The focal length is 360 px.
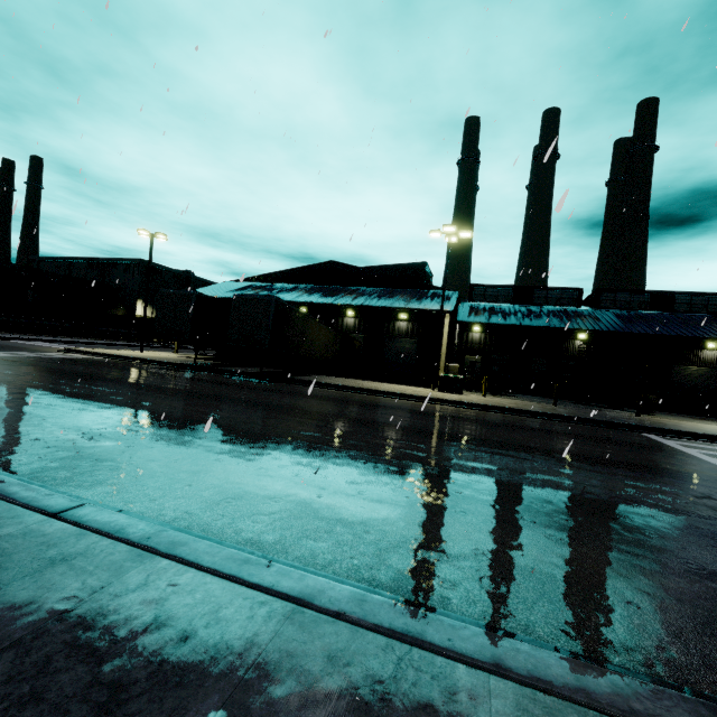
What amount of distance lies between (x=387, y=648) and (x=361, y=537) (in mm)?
1840

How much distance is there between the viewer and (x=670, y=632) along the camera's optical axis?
2.98 metres

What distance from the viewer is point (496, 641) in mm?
2301

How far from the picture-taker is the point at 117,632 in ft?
6.89

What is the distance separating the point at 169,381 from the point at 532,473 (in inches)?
568

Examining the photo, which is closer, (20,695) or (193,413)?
(20,695)

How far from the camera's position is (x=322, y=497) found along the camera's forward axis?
496 cm

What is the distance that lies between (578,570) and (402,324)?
2895cm

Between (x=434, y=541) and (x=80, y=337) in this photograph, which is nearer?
(x=434, y=541)

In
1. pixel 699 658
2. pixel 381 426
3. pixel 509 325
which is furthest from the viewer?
pixel 509 325

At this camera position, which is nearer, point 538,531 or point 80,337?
point 538,531

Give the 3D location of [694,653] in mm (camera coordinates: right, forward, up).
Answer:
(2590, 2768, -2279)

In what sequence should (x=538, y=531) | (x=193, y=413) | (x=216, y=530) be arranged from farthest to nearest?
(x=193, y=413), (x=538, y=531), (x=216, y=530)

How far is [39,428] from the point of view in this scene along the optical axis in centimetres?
681

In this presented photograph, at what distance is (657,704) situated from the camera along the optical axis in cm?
197

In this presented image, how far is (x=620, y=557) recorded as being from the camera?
4.16m

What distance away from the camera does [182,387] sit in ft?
46.8

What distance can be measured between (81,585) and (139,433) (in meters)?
5.37

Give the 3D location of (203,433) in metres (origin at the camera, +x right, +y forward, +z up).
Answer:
(-3.33, 7.70, -1.60)

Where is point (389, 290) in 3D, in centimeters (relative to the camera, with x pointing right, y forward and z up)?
(272, 3167, 599)

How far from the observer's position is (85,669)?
1.85m

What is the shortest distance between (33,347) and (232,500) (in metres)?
31.4

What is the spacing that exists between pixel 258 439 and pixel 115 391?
23.2ft
